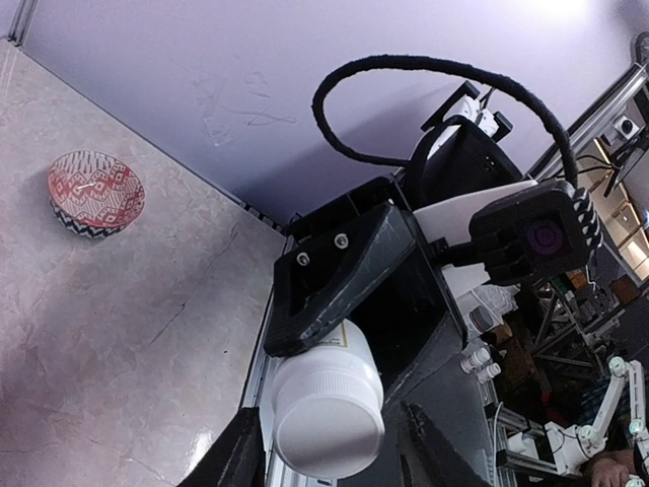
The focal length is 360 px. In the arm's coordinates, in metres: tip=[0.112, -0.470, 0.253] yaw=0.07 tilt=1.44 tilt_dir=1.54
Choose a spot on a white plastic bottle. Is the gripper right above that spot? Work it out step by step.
White plastic bottle: pixel (328, 390)
Going straight down, the gripper lands at: (330, 421)
Offset right in the image ≈ -0.013 m
Offset up in the image ≈ -0.002 m
Image right, in the arm's axes = (cos(yaw), sin(yaw)) = (cos(0.07), sin(0.07)) = (0.998, 0.070)
Image up, in the arm's axes = (-sin(yaw), cos(yaw)) = (-0.070, 0.998)
Move = offset right * image right + offset up * image up = -0.013 * (0.998, 0.070) + (-0.002) * (-0.070, 0.998) = (-0.013, -0.003) m
New position = tip + move = (0.112, -0.470) + (-0.013, -0.003) = (0.099, -0.473) m
Distance to move = sqrt((-0.013)^2 + (-0.003)^2) = 0.013 m
Lined up (within 0.02 m)? 0.013 < 0.02, so yes
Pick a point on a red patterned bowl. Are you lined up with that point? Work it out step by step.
Red patterned bowl: pixel (95, 192)
Going straight down, the gripper lands at: (330, 421)
Offset right in the image ≈ -0.180 m
Offset up in the image ≈ 0.291 m
Image right, in the arm's axes = (cos(yaw), sin(yaw)) = (cos(0.07), sin(0.07)) = (0.998, 0.070)
Image up, in the arm's axes = (-sin(yaw), cos(yaw)) = (-0.070, 0.998)
Move = offset right * image right + offset up * image up = -0.180 * (0.998, 0.070) + 0.291 * (-0.070, 0.998) = (-0.200, 0.278) m
New position = tip + move = (0.112, -0.470) + (-0.200, 0.278) = (-0.088, -0.192) m
Distance to move = sqrt((-0.200)^2 + 0.278^2) = 0.342 m
Lined up (within 0.02 m)? 0.342 >= 0.02, so no
